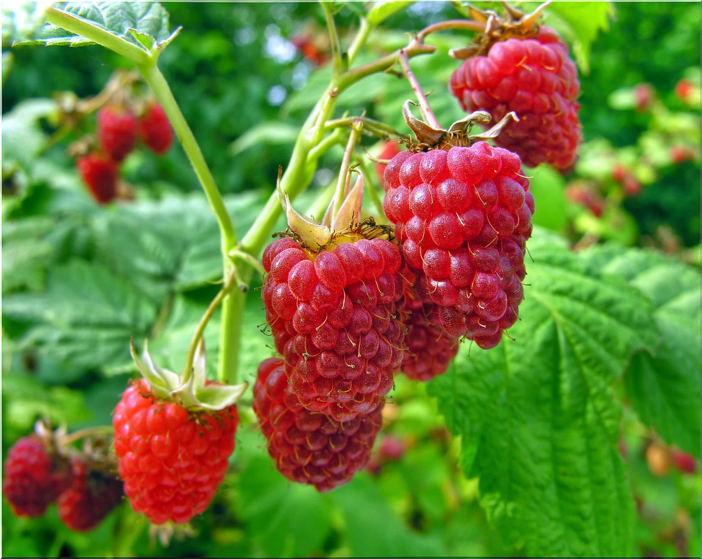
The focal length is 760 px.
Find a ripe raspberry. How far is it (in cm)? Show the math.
Position in the image: (463, 233)
Opposite edges: (443, 150), (490, 347)
Span in the image = sqrt((490 - 443)**2 + (347 - 150)**2) = 203 px
Real span ~ 2.3 cm
Distance = focal length * real span / span in the image = 760 * 2.3 / 203 = 8.6 cm
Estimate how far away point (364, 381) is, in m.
0.09
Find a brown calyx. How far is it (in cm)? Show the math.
Position in the image: (453, 131)
Opposite edges: (403, 139), (518, 120)
Span in the image = sqrt((518 - 403)**2 + (139 - 120)**2) = 117 px
Real span ~ 1.4 cm
Distance = focal length * real span / span in the image = 760 * 1.4 / 117 = 9.1 cm
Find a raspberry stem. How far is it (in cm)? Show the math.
Position in the image: (418, 92)
Opposite edges: (400, 50), (437, 129)
Span in the image = sqrt((437 - 400)**2 + (129 - 50)**2) = 87 px
Real span ~ 1.0 cm
Distance = focal length * real span / span in the image = 760 * 1.0 / 87 = 8.7 cm
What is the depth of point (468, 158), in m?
0.09
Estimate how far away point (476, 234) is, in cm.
8.5
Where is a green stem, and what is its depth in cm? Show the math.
Position in the image: (190, 151)
Opposite edges: (149, 62), (235, 244)
Span in the image = sqrt((235 - 149)**2 + (244 - 62)**2) = 201 px
Real span ~ 2.7 cm
Distance = focal length * real span / span in the image = 760 * 2.7 / 201 = 10.2 cm
